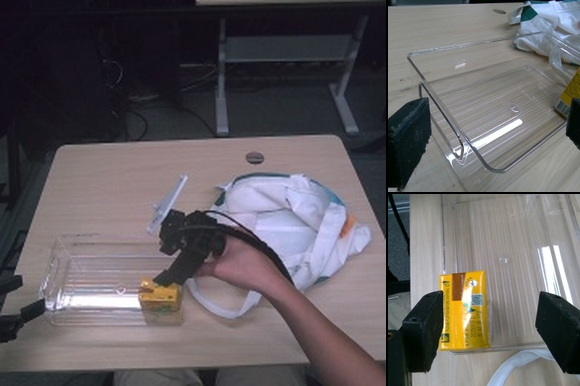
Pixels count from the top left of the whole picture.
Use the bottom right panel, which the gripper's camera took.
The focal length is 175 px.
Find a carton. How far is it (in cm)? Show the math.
Position in the image: (464, 310)
Edges: (458, 273), (464, 350)
Size in the image = sqrt((464 - 458)^2 + (350 - 273)^2) = 77 px
Actual size: about 6.2 cm
Distance = focal length * actual size / size in the image = 175 * 6.2 / 77 = 14.1 cm
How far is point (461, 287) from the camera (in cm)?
14.4
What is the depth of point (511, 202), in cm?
30.6
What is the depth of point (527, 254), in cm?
27.4
